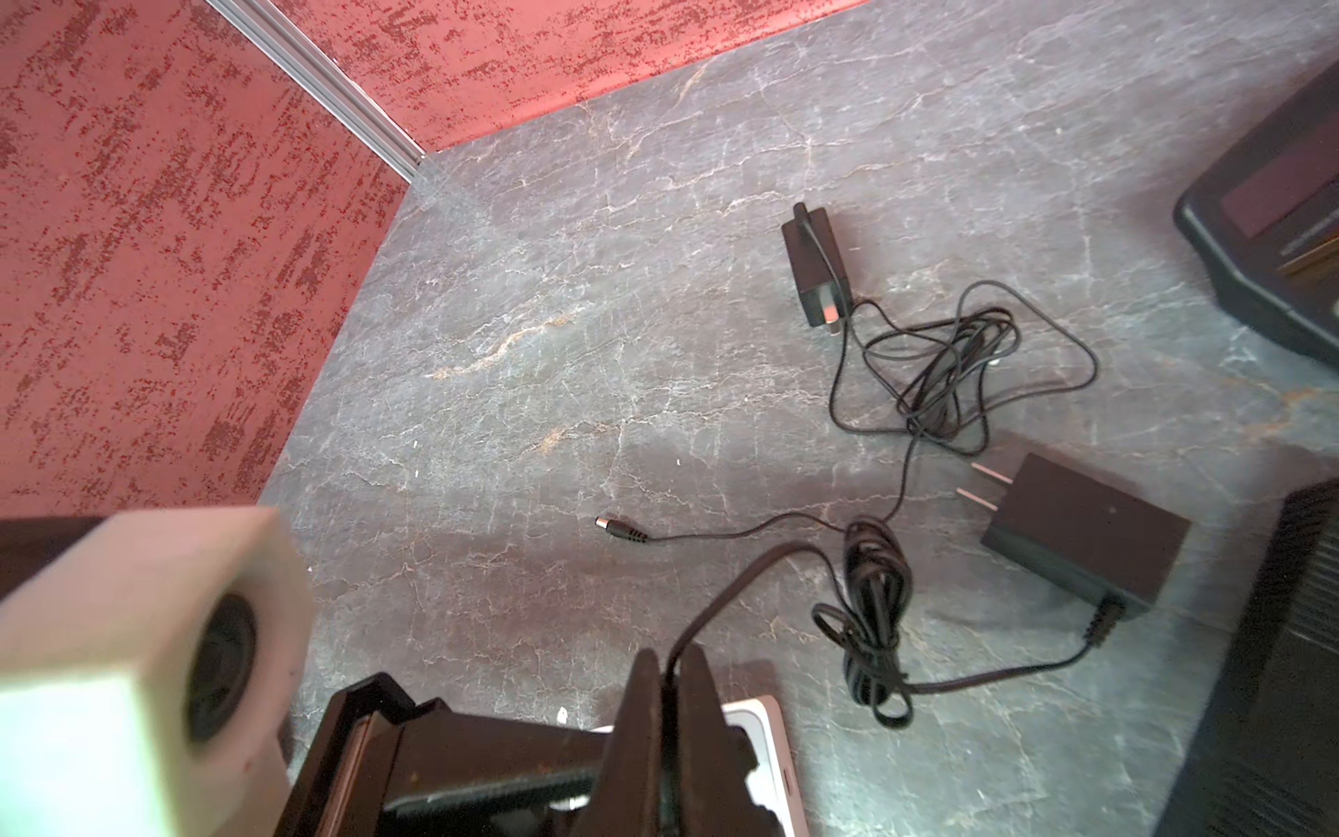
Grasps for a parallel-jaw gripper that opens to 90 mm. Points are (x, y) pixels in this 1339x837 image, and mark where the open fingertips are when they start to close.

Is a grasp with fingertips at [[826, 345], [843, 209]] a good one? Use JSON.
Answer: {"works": true}

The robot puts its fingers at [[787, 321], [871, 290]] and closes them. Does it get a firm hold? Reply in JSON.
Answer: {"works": true}

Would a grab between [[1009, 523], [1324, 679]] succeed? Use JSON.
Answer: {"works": false, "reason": "finger_hits_object"}

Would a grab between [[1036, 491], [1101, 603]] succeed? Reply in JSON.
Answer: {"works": false, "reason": "too_narrow"}

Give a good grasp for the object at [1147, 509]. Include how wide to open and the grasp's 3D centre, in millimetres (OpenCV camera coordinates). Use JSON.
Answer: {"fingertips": [[975, 469], [1160, 647]], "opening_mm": 77, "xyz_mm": [156, 52, 185]}

